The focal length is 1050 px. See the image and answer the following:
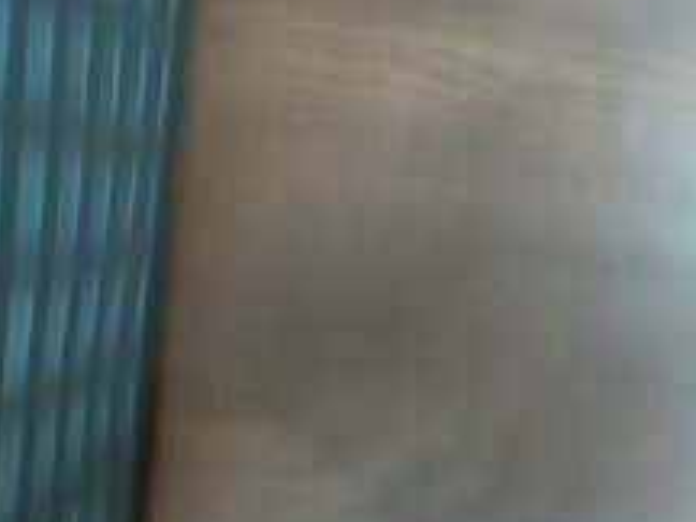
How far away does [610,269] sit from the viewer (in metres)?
0.381

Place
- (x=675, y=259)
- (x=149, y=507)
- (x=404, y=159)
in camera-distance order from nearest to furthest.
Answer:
(x=675, y=259), (x=404, y=159), (x=149, y=507)

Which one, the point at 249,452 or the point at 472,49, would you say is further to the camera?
the point at 249,452

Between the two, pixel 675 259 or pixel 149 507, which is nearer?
pixel 675 259

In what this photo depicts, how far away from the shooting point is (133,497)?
1.364 ft

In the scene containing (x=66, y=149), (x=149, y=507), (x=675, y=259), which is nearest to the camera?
(x=66, y=149)

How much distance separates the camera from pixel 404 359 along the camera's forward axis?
40.2cm

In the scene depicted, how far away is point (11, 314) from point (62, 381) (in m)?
0.043

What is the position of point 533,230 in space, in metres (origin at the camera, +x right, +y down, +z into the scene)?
(0.070, -0.011, 0.388)

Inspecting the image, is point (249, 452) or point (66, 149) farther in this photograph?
point (249, 452)

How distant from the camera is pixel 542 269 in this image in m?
0.387

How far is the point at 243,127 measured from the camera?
1.363 feet

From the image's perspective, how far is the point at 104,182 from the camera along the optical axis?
0.332 meters

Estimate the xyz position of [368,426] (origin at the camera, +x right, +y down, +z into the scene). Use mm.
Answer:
(9, 64, 406)

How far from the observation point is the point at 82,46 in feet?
0.991

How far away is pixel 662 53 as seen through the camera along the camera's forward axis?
0.374m

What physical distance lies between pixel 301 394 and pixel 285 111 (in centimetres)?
10.9

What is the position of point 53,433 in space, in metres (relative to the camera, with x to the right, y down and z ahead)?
(-0.085, 0.051, 0.320)

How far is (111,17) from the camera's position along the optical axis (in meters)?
0.318

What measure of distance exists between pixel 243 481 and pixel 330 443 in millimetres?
39

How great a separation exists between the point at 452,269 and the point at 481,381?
44 mm

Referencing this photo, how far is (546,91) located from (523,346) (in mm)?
95

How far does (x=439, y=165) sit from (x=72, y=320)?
147mm
